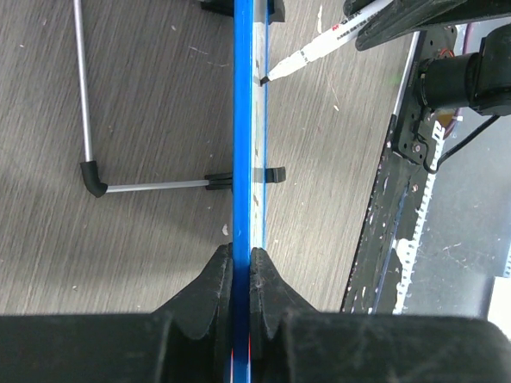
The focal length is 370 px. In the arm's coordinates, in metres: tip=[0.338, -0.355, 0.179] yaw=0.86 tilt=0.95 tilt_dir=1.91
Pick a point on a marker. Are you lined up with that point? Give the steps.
Marker: pixel (343, 32)
Going straight down, the gripper lands at: (121, 217)
Offset right in the picture ≈ 0.062 m
Offset up in the picture ≈ 0.100 m
Picture right, in the arm's axes = (cos(yaw), sin(yaw)) = (cos(0.86), sin(0.86)) = (0.652, 0.758)
Picture up, in the arm's axes = (-sin(yaw), cos(yaw)) = (-0.758, 0.652)
Move = offset right × picture right + offset up × picture up = 0.062 × (0.652, 0.758) + 0.100 × (-0.758, 0.652) = (-0.035, 0.112) m
Target = tip + move = (0.338, -0.355) + (-0.035, 0.112) = (0.303, -0.243) m
Distance to move = √((-0.035)² + 0.112²) = 0.117 m
Lined up (within 0.02 m)? 0.117 ≥ 0.02, so no
